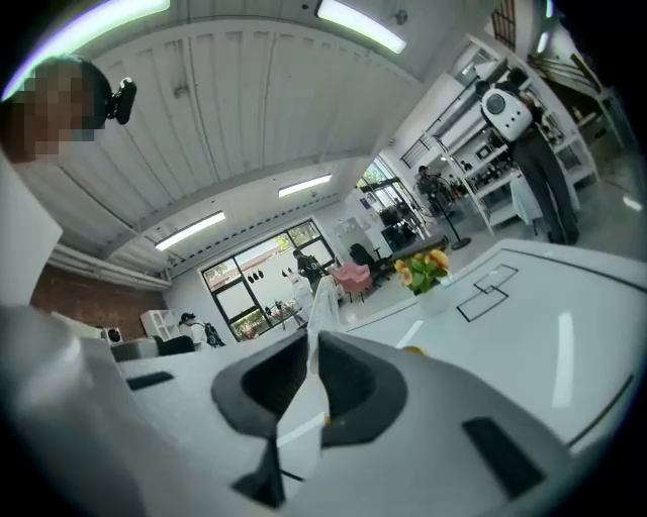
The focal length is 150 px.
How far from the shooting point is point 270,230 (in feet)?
12.435

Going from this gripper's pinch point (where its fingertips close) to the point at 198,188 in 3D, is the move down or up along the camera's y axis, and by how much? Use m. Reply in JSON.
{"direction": "up", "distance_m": 1.010}

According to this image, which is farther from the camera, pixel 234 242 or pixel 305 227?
pixel 305 227

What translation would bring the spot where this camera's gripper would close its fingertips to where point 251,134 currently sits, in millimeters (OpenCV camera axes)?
(-807, -1546, 1375)

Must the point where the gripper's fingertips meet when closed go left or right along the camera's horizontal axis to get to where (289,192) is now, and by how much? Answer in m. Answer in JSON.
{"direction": "left", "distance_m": 0.499}

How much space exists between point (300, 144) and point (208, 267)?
3309 mm

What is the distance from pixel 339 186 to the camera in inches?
159.84

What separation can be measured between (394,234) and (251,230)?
384.6 cm

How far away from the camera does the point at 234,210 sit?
2.604 metres

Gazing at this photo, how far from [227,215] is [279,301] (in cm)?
227.7

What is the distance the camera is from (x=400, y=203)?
3875mm

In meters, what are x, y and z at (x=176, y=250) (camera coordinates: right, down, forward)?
(-2.836, -0.123, 2.413)

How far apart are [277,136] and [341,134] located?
122.3 cm

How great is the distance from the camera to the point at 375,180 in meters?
4.021

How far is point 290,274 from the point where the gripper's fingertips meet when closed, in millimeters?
3620

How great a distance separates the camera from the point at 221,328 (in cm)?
299.9

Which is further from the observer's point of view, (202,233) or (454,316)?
(202,233)

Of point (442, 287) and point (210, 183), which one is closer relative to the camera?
point (442, 287)

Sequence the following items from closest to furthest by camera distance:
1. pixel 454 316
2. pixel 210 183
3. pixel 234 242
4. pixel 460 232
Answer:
pixel 454 316 < pixel 210 183 < pixel 460 232 < pixel 234 242

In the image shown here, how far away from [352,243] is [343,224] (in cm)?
57.7

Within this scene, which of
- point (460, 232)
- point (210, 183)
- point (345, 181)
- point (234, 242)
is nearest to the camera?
point (210, 183)

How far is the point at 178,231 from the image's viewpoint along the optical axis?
169.6 centimetres

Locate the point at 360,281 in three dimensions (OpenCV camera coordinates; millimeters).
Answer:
(811, 466, 2858)

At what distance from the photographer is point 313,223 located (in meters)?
4.066

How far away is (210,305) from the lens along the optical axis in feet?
9.904

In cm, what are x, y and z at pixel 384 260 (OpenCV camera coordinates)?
(160.5, 7.2, 351.4)

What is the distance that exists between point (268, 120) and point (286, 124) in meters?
0.276
